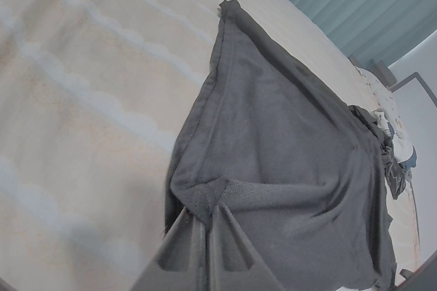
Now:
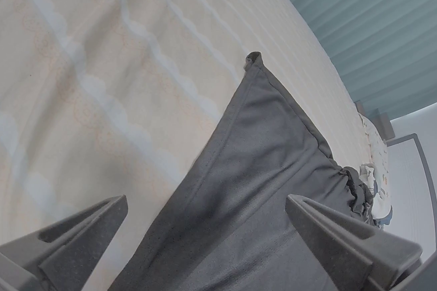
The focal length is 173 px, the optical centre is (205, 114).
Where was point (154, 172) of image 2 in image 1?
[92, 116]
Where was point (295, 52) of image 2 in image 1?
[265, 10]
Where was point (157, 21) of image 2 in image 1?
out of view
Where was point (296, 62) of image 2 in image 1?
[267, 17]
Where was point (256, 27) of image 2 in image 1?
out of view
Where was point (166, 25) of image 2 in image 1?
out of view
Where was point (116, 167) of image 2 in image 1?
[49, 115]
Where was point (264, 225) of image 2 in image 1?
[260, 173]
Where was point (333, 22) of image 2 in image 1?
out of view
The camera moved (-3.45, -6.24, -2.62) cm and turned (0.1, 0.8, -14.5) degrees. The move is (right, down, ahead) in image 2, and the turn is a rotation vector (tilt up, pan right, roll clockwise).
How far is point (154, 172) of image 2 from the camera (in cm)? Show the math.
Match in image 1: (92, 116)
Lens distortion: too large to triangulate
Estimated depth ≈ 12.7 cm
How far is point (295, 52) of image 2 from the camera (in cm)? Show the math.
Match in image 1: (265, 10)
Lens distortion: too large to triangulate
Estimated depth ≈ 46.6 cm
